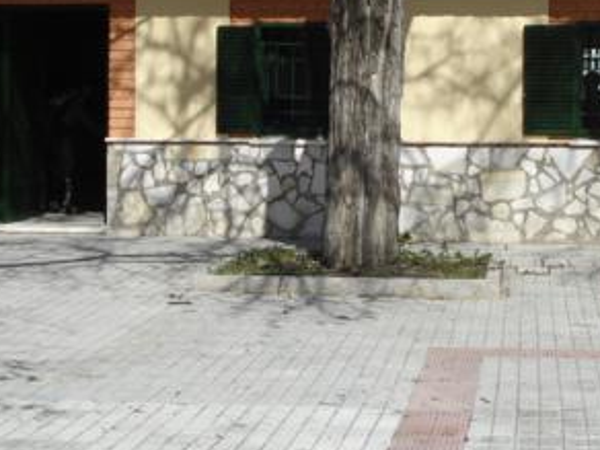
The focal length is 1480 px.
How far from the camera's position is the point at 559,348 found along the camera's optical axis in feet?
32.7

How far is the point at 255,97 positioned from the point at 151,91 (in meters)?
1.21

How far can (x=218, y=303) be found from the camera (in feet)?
39.3

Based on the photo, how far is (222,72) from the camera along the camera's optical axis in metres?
15.8

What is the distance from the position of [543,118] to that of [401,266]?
10.8ft

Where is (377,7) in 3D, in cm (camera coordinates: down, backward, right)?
(-183, -1238, 65)

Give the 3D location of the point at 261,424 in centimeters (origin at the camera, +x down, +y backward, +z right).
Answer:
(104, -787, -20)

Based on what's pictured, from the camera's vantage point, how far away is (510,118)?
15.4 m

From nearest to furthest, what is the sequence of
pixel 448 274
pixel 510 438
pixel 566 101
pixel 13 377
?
pixel 510 438
pixel 13 377
pixel 448 274
pixel 566 101

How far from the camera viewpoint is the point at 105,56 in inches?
758

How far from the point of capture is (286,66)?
1576 cm

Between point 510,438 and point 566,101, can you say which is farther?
point 566,101

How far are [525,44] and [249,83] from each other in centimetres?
293

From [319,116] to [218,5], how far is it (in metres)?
1.63

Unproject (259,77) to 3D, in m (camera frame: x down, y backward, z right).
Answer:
(-1.57, -15.71, -0.43)

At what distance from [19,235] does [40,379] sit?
744cm

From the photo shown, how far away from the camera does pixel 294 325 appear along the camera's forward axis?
10987mm

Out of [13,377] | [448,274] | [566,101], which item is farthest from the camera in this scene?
[566,101]

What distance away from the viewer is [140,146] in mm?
16113

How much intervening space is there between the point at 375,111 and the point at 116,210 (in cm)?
465

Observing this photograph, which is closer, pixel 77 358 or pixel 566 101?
pixel 77 358

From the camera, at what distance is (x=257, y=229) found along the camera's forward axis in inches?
630

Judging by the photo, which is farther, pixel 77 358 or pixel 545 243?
pixel 545 243
